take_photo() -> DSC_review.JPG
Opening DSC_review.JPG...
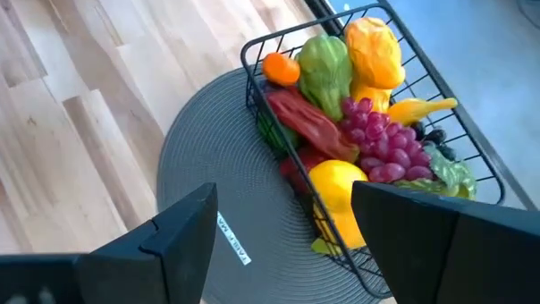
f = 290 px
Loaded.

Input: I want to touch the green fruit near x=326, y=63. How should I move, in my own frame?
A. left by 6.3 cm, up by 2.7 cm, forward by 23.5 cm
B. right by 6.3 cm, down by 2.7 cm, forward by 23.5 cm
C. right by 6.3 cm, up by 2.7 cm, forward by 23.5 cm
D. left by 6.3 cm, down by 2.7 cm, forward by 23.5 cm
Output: C
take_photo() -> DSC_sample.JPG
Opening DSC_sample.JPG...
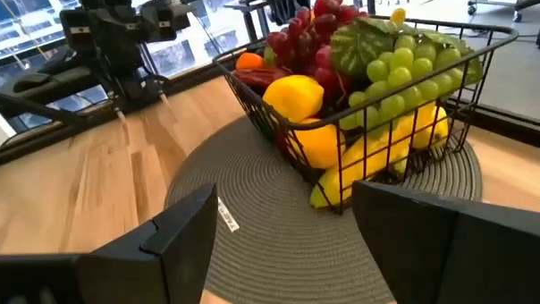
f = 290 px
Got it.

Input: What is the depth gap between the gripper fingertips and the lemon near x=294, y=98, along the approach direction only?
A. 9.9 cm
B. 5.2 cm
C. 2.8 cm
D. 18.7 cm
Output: D
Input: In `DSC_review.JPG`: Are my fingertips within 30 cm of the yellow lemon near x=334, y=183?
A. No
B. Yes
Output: B
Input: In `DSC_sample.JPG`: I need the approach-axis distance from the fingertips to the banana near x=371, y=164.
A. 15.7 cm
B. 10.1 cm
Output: A
